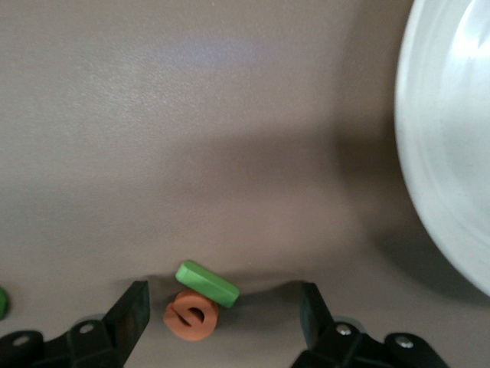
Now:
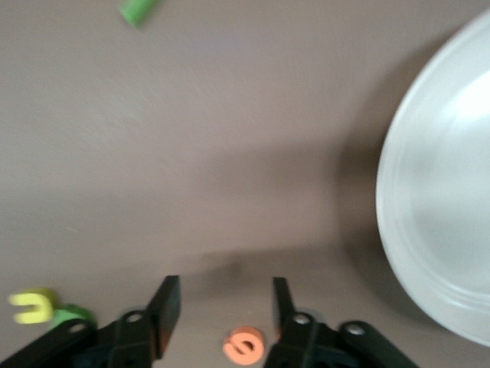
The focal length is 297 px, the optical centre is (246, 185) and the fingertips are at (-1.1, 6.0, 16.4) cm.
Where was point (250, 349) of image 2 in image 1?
[200, 319]
